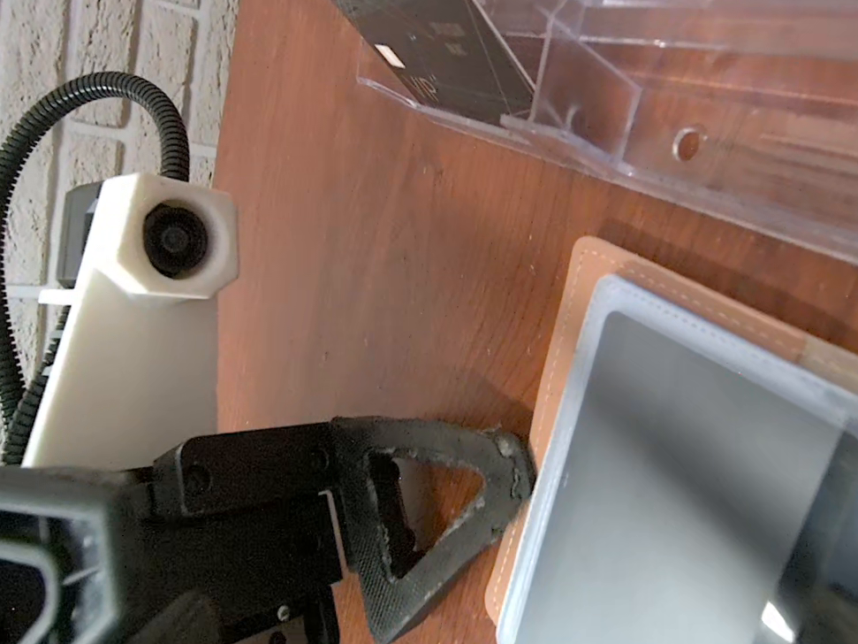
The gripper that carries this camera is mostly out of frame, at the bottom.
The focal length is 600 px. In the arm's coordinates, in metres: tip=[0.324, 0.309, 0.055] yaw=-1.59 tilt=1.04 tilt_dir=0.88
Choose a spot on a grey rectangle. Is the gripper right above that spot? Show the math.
Grey rectangle: pixel (669, 500)
Spot straight below the gripper: (658, 565)
Gap right in the picture ≈ 0.003 m
Gap up in the picture ≈ 0.012 m
Picture right, in the arm's axes = (cos(yaw), sin(yaw)) = (cos(-1.59), sin(-1.59)) = (-0.019, -1.000)
Picture up, in the arm's axes = (-sin(yaw), cos(yaw)) = (1.000, -0.019)
Move = gap right × picture right + gap up × picture up = 0.003 × (-0.019, -1.000) + 0.012 × (1.000, -0.019) = (0.012, -0.003) m
Target = tip + move = (0.324, 0.309) + (0.012, -0.003) = (0.336, 0.306) m
Length of the move = √(0.012² + (-0.003)²) = 0.012 m
Lined up (within 0.02 m)? 0.012 < 0.02, so yes
